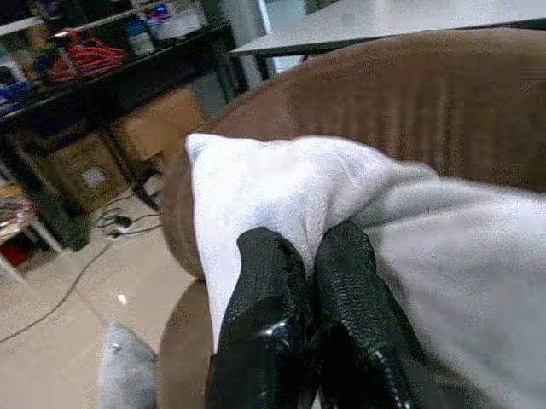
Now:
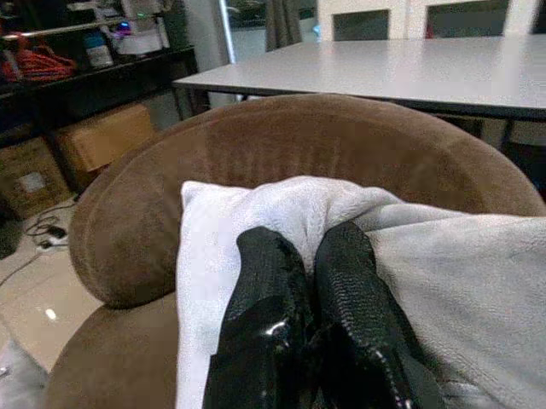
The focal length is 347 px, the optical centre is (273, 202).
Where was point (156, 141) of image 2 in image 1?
[234, 109]
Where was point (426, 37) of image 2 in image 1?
out of view
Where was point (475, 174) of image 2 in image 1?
out of view
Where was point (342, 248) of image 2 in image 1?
on the gripper
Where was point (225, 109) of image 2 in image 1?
[302, 66]
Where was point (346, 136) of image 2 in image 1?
[456, 73]
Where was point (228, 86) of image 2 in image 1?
[293, 46]
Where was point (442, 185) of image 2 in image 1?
out of view
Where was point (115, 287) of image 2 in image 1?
hidden
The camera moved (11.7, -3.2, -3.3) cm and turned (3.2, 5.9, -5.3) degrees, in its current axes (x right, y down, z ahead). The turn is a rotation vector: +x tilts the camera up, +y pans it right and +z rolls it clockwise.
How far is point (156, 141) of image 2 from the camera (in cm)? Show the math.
Same point in image 1: (234, 109)
Lens distortion: small
Without the rotation = (234, 109) rotated by (-3.2, -5.9, 5.3) degrees = (206, 123)
Shift in x = 206 - 156 = 50 px
Pixels from centre = 206 - 273 = -67 px
Depth = (focal length * move right - pixels from centre * move ahead) / shift = (347 * 11.7 - (-67) * (-3.3)) / 50 = (4059.9 - 221.1) / 50 = 3838.8 / 50 = 76.8 cm
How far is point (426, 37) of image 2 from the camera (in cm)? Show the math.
Same point in image 1: out of view, so can't triangulate
Estimated depth ~ 115.1 cm
